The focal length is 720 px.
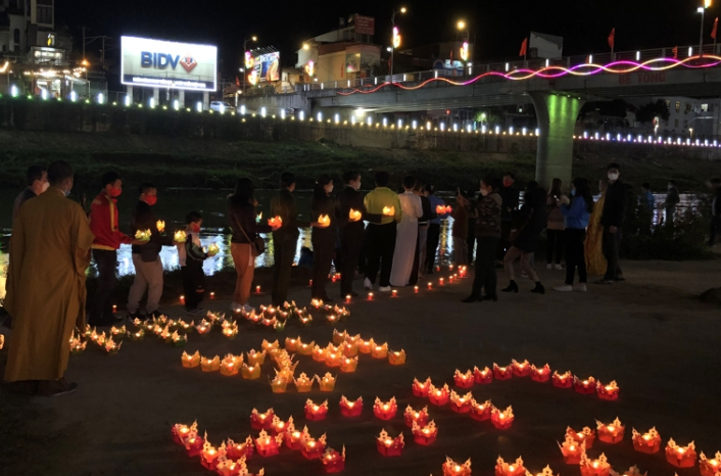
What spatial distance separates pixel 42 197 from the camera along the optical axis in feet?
18.6

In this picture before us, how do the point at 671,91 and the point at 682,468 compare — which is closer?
the point at 682,468

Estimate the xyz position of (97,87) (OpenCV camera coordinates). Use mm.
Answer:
(-20077, -11495, 54769)

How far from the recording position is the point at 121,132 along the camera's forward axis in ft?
143

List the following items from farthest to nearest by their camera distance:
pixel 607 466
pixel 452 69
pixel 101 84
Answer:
pixel 101 84
pixel 452 69
pixel 607 466

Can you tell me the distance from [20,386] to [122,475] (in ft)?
6.21

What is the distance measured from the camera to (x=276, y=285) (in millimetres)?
9550

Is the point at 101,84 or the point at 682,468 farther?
the point at 101,84

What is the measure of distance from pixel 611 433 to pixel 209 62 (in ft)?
162

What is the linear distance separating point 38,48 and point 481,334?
2090 inches

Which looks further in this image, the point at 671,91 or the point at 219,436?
the point at 671,91

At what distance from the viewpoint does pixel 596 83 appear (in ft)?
112

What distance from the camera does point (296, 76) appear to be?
72732mm

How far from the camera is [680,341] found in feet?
27.5

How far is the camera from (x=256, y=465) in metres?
4.76

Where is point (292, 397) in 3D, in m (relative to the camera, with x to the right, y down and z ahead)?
(-0.58, 1.36, 6.11)

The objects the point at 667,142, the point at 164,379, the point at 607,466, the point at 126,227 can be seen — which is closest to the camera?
the point at 607,466

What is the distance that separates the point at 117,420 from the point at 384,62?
6489cm

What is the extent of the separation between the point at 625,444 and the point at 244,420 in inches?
112

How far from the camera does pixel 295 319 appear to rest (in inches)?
356

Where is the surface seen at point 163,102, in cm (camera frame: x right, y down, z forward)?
(-1394, -958, 5091)

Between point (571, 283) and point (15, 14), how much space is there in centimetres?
5642

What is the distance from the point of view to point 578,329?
885cm
